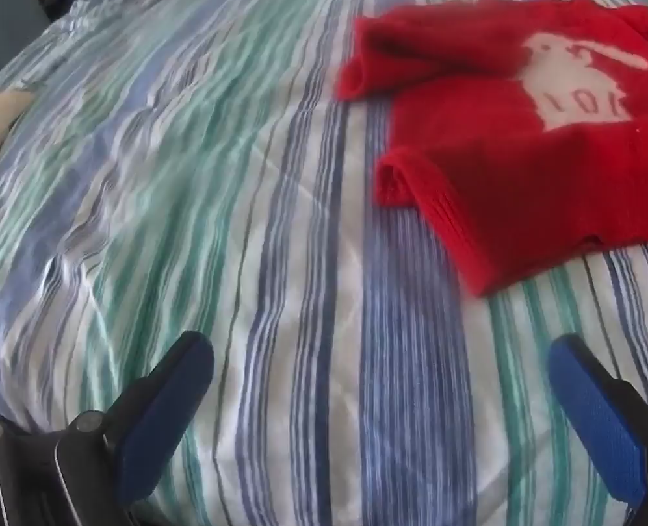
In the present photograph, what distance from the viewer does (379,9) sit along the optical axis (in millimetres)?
424

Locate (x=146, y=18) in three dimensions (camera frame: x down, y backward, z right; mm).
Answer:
(-444, -606, -354)

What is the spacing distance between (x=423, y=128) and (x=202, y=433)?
0.248 meters

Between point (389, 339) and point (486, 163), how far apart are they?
111 mm

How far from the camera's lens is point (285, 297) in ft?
0.728

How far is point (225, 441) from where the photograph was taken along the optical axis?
0.183m

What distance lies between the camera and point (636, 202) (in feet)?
0.631

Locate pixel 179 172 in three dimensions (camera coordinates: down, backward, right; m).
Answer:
(-0.069, -0.303, -0.117)

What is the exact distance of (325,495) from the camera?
16.4 centimetres

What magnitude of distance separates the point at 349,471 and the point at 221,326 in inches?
4.08

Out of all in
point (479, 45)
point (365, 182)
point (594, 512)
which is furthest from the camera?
point (479, 45)

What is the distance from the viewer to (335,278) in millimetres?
223

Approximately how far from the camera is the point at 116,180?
31.9 centimetres

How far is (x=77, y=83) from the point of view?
489mm

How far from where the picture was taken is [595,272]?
0.190 meters

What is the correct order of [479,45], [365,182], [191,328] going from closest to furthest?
[191,328], [365,182], [479,45]

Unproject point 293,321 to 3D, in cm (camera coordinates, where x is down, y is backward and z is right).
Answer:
(3.1, -21.3, -1.7)

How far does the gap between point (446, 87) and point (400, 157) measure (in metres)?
0.144

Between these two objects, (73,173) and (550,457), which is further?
(73,173)

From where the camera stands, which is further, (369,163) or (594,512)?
(369,163)

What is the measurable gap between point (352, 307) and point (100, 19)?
3.194ft

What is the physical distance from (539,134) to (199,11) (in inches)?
23.21

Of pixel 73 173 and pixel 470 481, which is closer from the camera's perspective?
pixel 470 481
